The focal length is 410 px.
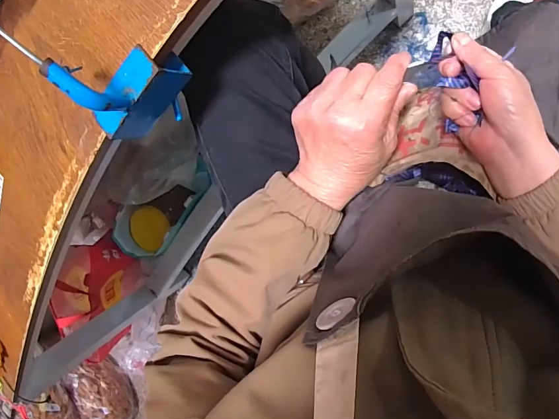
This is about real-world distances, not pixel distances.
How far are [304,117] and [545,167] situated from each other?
189mm

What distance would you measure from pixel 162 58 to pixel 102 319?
2.591 ft

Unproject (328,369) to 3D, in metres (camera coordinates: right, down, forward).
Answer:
(0.021, 0.076, 0.183)

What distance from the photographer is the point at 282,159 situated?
40.4 centimetres

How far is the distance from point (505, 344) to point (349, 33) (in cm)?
68.3

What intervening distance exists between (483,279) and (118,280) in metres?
1.028

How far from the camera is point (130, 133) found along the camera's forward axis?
31.2 centimetres

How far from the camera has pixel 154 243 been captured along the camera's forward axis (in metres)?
0.903

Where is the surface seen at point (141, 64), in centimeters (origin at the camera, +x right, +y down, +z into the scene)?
(-10.8, -10.6, 27.7)

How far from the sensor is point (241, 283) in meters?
0.328

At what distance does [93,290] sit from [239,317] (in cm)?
70.6

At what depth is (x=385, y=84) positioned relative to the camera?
288mm

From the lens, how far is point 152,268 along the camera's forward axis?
3.406ft

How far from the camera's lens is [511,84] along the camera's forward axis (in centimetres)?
25.8

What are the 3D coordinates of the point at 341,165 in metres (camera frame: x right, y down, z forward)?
(0.048, -0.035, 0.316)

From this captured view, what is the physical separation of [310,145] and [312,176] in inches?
1.12

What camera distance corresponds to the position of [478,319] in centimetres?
19.0

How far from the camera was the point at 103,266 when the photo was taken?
930 mm
